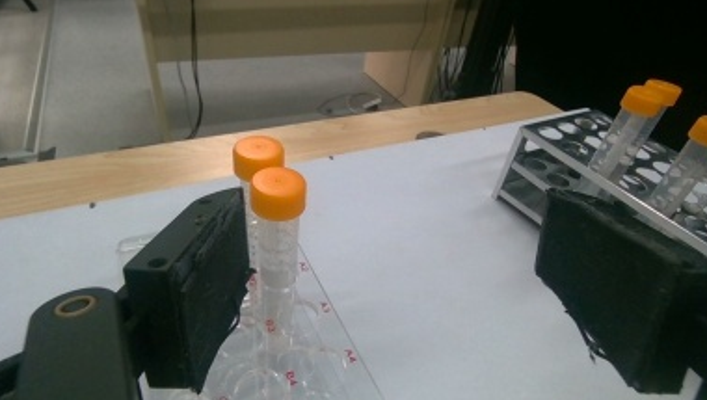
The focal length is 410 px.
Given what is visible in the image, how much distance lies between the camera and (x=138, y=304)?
0.212 ft

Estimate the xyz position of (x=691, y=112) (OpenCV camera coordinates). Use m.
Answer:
(0.783, -0.203, 0.937)

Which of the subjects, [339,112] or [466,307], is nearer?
[466,307]

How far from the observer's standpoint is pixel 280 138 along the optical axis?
44.2cm

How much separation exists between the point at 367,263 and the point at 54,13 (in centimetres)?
325.1

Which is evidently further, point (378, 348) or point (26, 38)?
point (26, 38)

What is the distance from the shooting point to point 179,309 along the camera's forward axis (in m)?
0.065

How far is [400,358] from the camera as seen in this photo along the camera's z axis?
233 millimetres

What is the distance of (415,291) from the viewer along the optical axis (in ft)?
0.899

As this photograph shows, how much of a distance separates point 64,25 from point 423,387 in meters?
3.105

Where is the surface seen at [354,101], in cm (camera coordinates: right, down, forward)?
(0.4, -50.7, 208.9)

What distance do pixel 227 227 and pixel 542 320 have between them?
0.250 meters

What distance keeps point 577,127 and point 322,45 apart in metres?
1.360

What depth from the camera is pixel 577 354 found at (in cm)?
25.0

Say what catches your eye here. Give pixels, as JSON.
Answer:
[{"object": "clear plastic rack", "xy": [320, 382]}]

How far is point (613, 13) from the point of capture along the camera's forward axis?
1064mm

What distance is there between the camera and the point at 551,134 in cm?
32.0

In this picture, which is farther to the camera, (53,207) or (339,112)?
(339,112)
